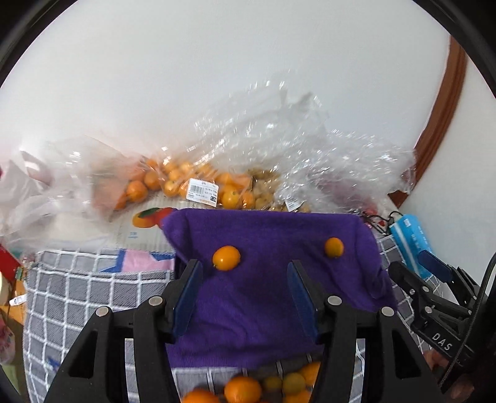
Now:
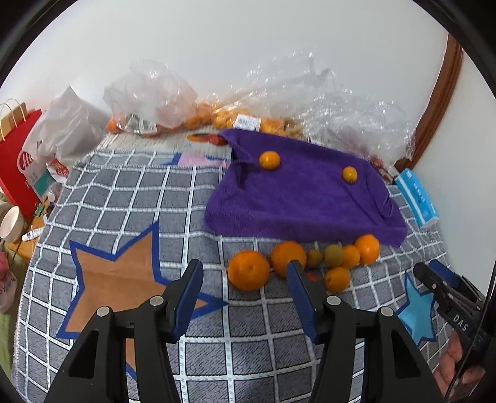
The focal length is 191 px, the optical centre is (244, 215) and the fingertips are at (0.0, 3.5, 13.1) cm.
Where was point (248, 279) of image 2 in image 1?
out of view
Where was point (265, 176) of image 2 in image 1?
[222, 279]
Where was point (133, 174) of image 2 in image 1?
[81, 283]
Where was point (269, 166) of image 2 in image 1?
[226, 267]
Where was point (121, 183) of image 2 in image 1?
[73, 294]
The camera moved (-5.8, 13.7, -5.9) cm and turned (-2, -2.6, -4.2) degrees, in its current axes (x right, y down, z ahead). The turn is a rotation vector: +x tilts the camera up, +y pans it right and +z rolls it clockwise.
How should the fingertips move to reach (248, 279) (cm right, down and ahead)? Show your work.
In image 1: out of view, so can't triangulate
Depth by eye: about 17.2 cm
Right of the camera: about 0.3 cm
Down from the camera: about 6.0 cm
Offset = (right, down, depth) - fingertips = (0.3, 6.0, 17.2) - (0.0, 3.5, 13.1) = (0.3, 2.5, 4.1) cm
If I closed now, would that point be between the fingertips? no
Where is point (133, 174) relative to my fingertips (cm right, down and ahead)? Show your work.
In image 1: (81, 283)
Lens distortion: too large to triangulate
Depth by eye: about 25.5 cm
Right of the camera: about -17.3 cm
Down from the camera: about -6.3 cm
Offset = (right, down, depth) - fingertips = (-17.3, -6.3, 25.5) - (0.0, 3.5, 13.1) = (-17.3, -9.8, 12.4) cm
If I closed now, would that point be between the fingertips? no
